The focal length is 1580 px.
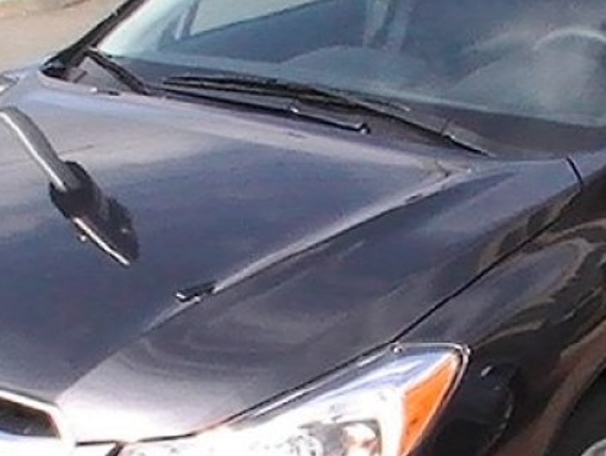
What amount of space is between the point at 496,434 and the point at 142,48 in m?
1.85

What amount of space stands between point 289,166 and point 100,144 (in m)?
0.46

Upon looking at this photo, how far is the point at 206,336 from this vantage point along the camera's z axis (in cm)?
268

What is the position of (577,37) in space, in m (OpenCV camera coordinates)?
(0.65, -0.45, 3.71)

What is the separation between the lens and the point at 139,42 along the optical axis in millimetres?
4224

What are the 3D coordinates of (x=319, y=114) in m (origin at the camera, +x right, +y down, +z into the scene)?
(0.04, -0.26, 3.59)

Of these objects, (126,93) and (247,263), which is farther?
(126,93)

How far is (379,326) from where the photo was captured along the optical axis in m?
2.71

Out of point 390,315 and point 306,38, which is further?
point 306,38

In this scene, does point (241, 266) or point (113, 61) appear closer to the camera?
point (241, 266)

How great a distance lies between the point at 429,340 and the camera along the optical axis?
2696 mm

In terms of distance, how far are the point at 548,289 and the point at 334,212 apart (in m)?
0.45

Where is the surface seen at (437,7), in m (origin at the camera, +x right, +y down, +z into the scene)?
(0.33, -0.54, 3.91)

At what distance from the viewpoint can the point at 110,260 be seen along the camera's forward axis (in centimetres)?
293

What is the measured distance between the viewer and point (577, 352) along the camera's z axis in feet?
9.58

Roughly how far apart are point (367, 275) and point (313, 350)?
0.25 m

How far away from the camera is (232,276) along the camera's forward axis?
286 cm

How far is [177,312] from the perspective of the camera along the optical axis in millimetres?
2747

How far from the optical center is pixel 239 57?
3.98 metres

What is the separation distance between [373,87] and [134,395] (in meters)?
1.36

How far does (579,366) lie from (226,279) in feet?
2.22
